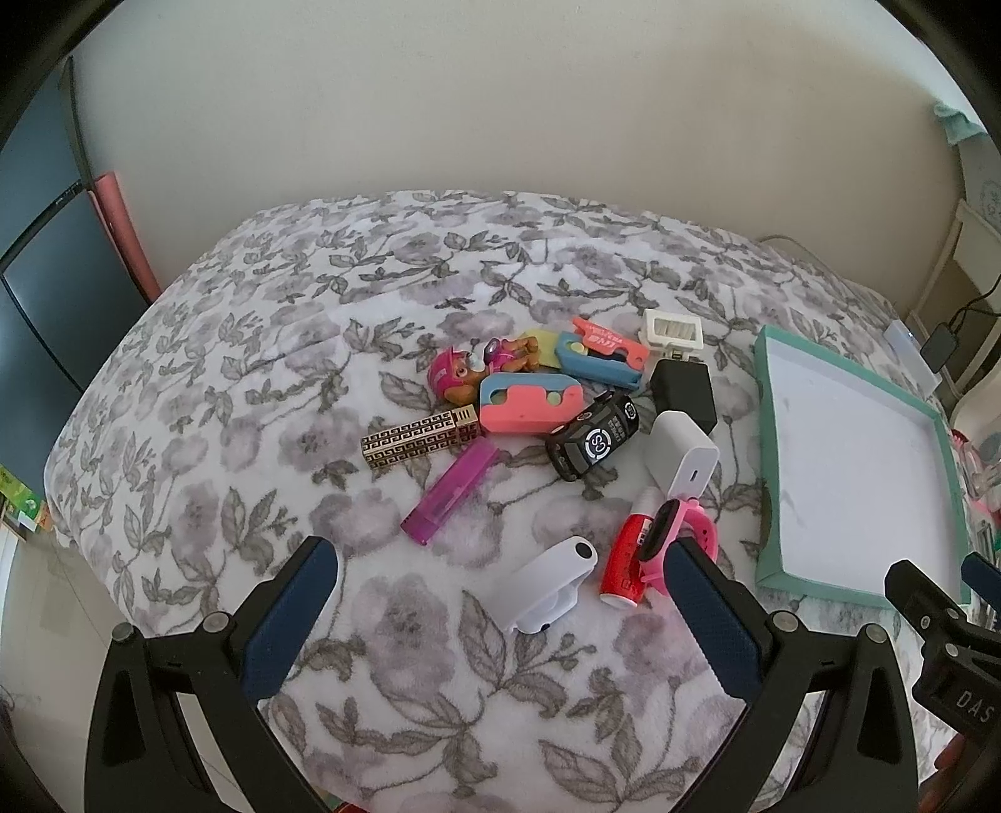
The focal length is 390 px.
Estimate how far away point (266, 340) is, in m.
0.344
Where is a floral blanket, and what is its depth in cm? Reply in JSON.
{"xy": [210, 447], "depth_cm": 27.2}
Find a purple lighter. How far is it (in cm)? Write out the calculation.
Pixel: (453, 486)
Edges: (410, 537), (491, 442)
Size in the image = sqrt((491 - 410)^2 + (537 - 442)^2) = 125 px
Physical size ≈ 8.1 cm
Depth = focal length * physical size / size in the image = 390 * 8.1 / 125 = 25.3 cm
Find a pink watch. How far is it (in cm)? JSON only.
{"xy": [675, 512], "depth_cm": 19.4}
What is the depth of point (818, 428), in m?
0.250
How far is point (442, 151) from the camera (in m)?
0.502
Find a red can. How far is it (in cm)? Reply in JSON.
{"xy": [624, 588], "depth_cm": 18.4}
